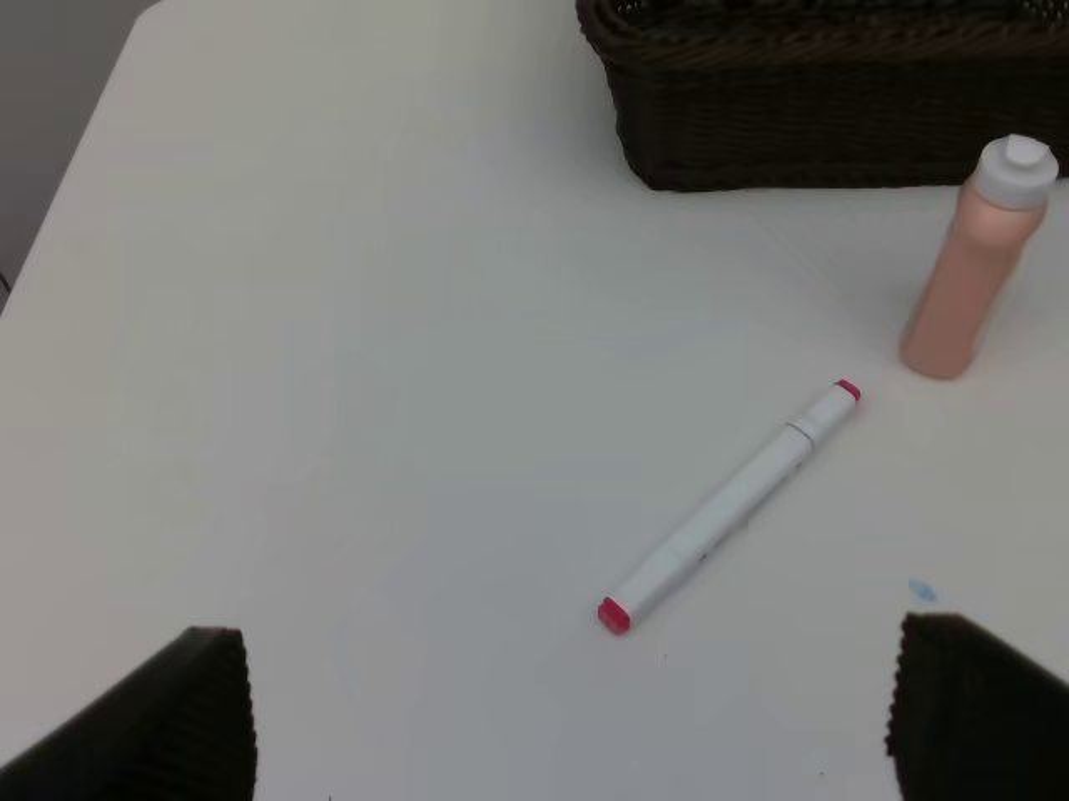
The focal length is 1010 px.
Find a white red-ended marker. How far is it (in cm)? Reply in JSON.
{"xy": [734, 506], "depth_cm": 38.4}
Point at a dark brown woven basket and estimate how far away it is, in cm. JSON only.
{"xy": [802, 100], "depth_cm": 44.8}
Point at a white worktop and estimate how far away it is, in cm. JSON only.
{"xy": [336, 334], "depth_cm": 46.2}
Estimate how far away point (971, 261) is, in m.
0.376
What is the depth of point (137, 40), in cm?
61.9
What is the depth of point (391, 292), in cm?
47.8
